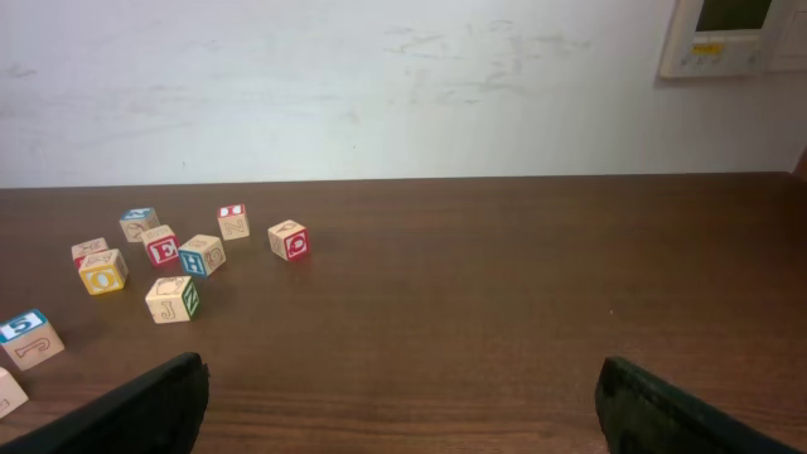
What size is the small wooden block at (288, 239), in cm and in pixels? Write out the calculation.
True size ≈ 4.4 cm
Endpoints: (285, 220), (293, 260)
Apparent size = √((293 - 285)² + (260 - 220)²) = 41 px
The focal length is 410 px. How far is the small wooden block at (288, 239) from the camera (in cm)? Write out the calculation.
Depth = focal length · true size / apparent size = 410 · 4.4 / 41 = 44.0 cm
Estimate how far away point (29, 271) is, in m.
0.441
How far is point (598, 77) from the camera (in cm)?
54.3
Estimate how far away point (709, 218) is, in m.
0.494
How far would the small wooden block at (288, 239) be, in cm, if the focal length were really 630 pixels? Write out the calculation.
Depth = focal length · true size / apparent size = 630 · 4.4 / 41 = 67.6 cm
